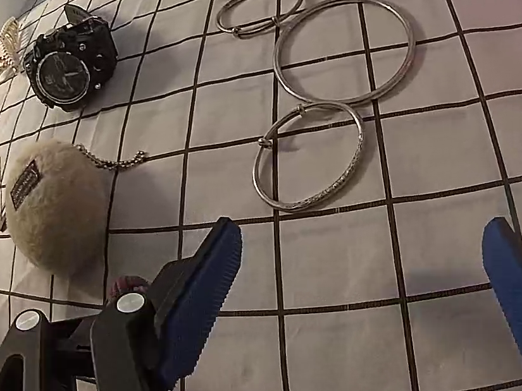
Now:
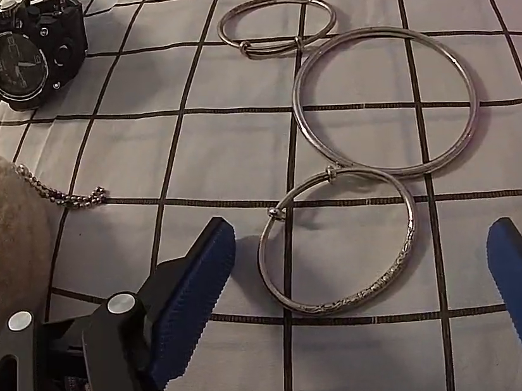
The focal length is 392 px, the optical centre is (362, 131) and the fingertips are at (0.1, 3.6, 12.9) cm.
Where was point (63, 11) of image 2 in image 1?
[94, 30]
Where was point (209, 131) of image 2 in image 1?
[216, 96]
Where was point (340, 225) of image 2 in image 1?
[311, 146]
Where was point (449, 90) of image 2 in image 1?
[392, 36]
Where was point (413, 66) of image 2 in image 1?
[364, 23]
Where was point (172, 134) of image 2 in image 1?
[189, 104]
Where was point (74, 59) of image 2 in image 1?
[109, 64]
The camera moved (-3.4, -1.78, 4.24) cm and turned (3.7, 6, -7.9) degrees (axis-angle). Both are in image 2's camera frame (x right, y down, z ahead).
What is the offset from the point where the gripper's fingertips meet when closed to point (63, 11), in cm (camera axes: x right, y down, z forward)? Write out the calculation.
In image 1: (94, 30)
Lens distortion: too large to triangulate
Depth: about 13.9 cm
Right of the camera: about -14.2 cm
Down from the camera: about -5.7 cm
From the fingertips = (right, down, depth) - fingertips = (-14.2, -5.7, 13.9) - (0.1, 3.6, 12.9) = (-14.3, -9.3, 1.0) cm
If I closed now, would that point be between the fingertips? no
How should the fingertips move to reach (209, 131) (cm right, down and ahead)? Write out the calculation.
In image 1: (216, 96)
Lens distortion: small
Without the rotation = (216, 96) rotated by (-3.7, -6, 7.9) degrees = (173, 97)
Parallax in x = 173 - 209 = -36 px
Pixels from centre = 173 - 362 = -189 px
Depth = (focal length * move right - pixels from centre * move ahead) / parallax = (392 * (-3.4) - (-189) * 4.24) / (-36) = (-1332.8 - (-801.36)) / (-36) = -531.44 / (-36) = 14.8 cm
Right of the camera: about -6.1 cm
Down from the camera: about 0.0 cm
From the fingertips = (right, down, depth) - fingertips = (-6.1, 0.0, 14.8) - (0.1, 3.6, 12.9) = (-6.2, -3.6, 1.9) cm
If I closed now, would that point be between the fingertips? no
